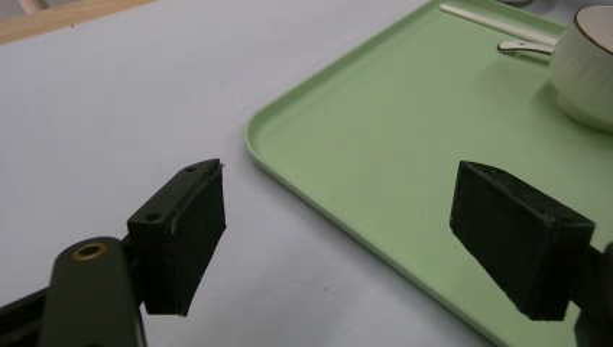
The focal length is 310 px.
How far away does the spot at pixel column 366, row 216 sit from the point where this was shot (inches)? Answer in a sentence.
Seen from the camera, the spot at pixel column 366, row 216 lies at a depth of 8in.
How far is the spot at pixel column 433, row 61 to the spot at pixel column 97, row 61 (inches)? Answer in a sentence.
The distance of the spot at pixel column 433, row 61 from the spot at pixel column 97, row 61 is about 12in.
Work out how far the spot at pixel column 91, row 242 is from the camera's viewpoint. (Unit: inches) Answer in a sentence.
The z-distance from the camera to the spot at pixel column 91, row 242 is 3in.
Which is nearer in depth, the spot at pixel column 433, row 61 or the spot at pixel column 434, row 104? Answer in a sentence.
Comparing how far the spot at pixel column 433, row 61 and the spot at pixel column 434, row 104 are from the camera, the nearer is the spot at pixel column 434, row 104.
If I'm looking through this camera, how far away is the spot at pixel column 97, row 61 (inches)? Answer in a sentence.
The distance from the camera to the spot at pixel column 97, row 61 is 11in.
